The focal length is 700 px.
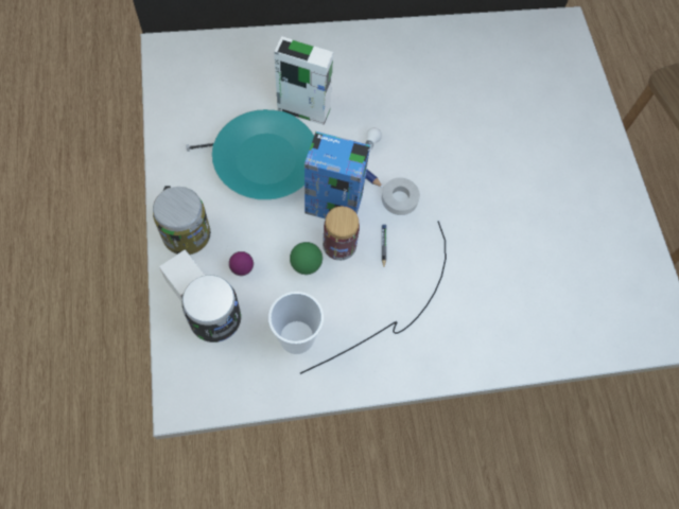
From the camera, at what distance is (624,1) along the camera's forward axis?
8.190ft

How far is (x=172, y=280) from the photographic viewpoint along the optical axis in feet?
3.692

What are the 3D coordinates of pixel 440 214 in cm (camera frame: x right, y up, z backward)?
(18.5, 7.3, -126.8)

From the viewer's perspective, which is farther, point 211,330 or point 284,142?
point 284,142

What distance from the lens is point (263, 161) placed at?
4.237ft

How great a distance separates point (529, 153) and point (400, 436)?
85.7cm

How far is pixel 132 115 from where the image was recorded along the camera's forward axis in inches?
86.32

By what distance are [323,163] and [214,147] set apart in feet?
0.894

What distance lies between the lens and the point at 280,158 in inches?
51.02

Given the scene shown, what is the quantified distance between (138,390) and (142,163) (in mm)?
691

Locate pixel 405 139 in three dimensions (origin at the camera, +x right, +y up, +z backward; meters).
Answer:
(0.127, 0.220, -1.331)

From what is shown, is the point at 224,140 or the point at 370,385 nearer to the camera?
the point at 370,385

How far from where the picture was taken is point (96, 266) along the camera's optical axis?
198.0 centimetres

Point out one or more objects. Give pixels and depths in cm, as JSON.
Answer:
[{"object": "jar", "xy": [341, 233], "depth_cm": 113.2}, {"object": "ball", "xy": [306, 258], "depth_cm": 116.0}]

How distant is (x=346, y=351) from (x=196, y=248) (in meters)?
0.308

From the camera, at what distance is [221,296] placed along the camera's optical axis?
1.080m

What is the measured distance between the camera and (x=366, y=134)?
131.3cm

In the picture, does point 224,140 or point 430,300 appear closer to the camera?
point 430,300
